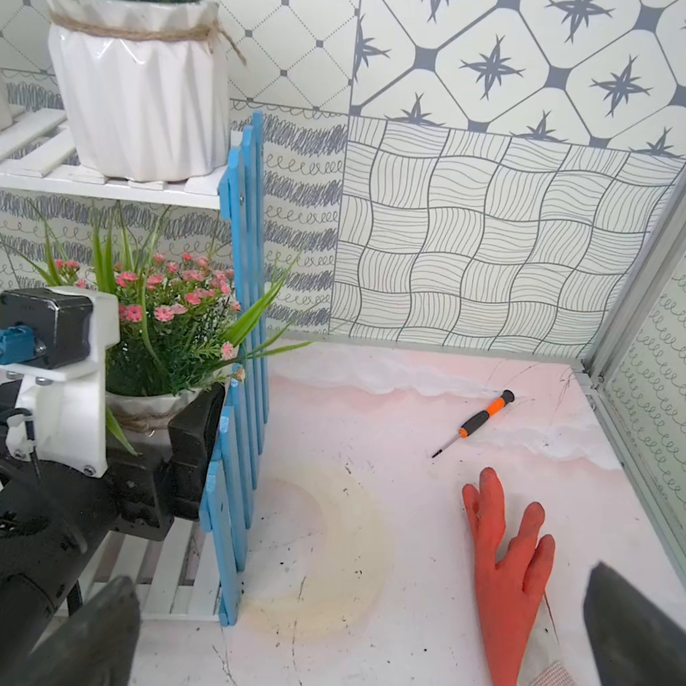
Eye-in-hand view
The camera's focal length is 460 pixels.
gap fingertips the blue-framed white slatted rack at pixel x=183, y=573 - 31.8 centimetres
left/right shift for the orange glove - right: 12.7 centimetres
